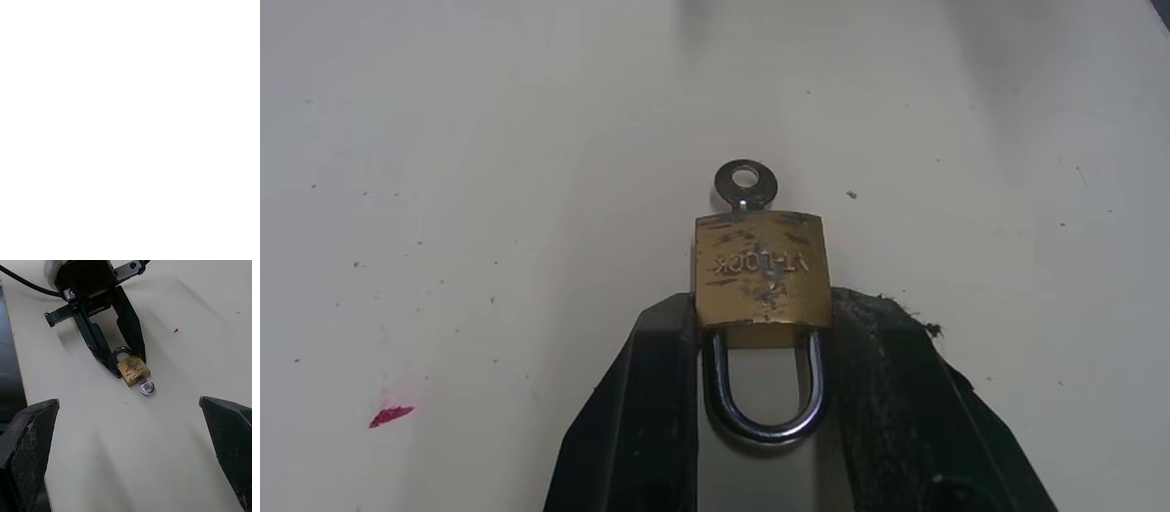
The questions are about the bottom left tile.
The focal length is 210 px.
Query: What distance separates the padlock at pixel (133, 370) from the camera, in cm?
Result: About 19.7 cm.
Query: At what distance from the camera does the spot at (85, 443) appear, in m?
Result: Depth: 0.172 m.
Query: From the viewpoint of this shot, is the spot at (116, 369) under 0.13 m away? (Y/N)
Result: N.
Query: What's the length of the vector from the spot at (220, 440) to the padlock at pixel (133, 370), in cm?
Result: ~11.9 cm
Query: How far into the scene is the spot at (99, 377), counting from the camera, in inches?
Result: I'd say 7.9 in.
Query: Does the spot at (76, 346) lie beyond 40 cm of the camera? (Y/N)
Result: N.
